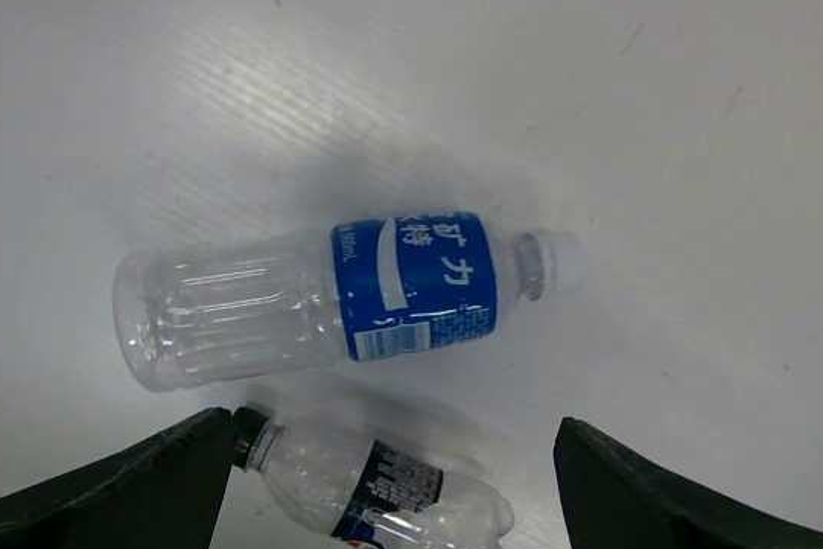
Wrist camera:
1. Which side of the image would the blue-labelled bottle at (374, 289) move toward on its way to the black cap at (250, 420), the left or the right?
left
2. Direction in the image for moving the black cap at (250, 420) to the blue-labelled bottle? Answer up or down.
up
